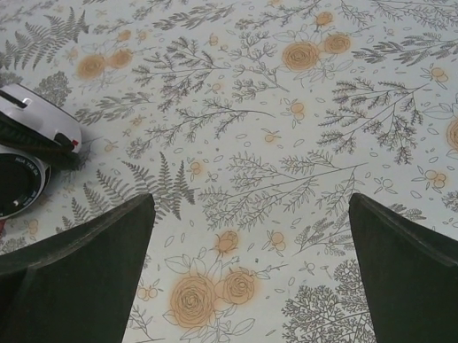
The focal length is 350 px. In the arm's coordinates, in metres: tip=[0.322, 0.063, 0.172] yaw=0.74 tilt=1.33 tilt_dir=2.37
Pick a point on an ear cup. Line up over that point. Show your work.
Ear cup: pixel (0, 128)
Spot straight below the gripper: (293, 262)
Gap right in the image ≈ -0.235 m
Gap up in the image ≈ 0.103 m
Image right, in the arm's axes = (cos(yaw), sin(yaw)) = (cos(0.74), sin(0.74)) = (0.738, 0.674)
Image up, in the arm's axes = (-sin(yaw), cos(yaw)) = (-0.674, 0.738)
Move = gap right × image right + gap up × image up = -0.235 × (0.738, 0.674) + 0.103 × (-0.674, 0.738) = (-0.243, -0.082) m
New position = tip + move = (0.322, 0.063) + (-0.243, -0.082) = (0.079, -0.019) m
Length of the move = √((-0.243)² + (-0.082)²) = 0.256 m
Lined up already (within 0.02 m)? 0.256 ≥ 0.02, so no
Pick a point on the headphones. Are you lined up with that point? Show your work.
Headphones: pixel (24, 136)
Spot straight below the gripper: (293, 262)
Gap right in the image ≈ -0.221 m
Gap up in the image ≈ 0.099 m
Image right, in the arm's axes = (cos(yaw), sin(yaw)) = (cos(0.74), sin(0.74)) = (0.738, 0.674)
Image up, in the arm's axes = (-sin(yaw), cos(yaw)) = (-0.674, 0.738)
Move = gap right × image right + gap up × image up = -0.221 × (0.738, 0.674) + 0.099 × (-0.674, 0.738) = (-0.230, -0.076) m
New position = tip + move = (0.322, 0.063) + (-0.230, -0.076) = (0.092, -0.013) m
Length of the move = √((-0.230)² + (-0.076)²) = 0.242 m
Lined up (within 0.02 m)? 0.242 ≥ 0.02, so no
